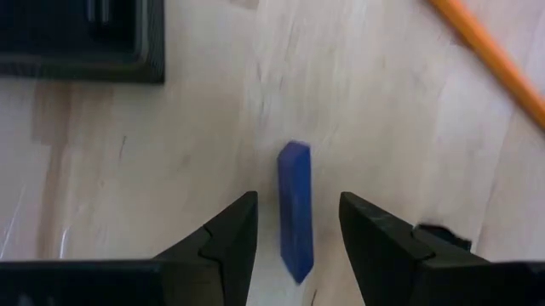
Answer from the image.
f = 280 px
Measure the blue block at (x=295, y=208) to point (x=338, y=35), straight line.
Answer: 7.2 cm
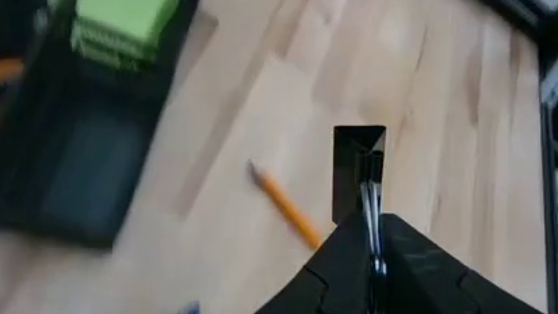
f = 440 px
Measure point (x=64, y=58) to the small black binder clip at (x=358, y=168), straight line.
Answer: 19.5 cm
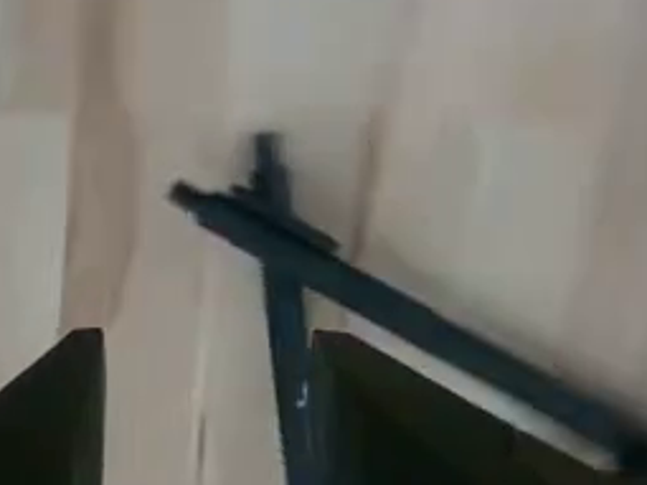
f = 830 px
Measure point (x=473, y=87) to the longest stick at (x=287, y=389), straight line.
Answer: 9.0 cm
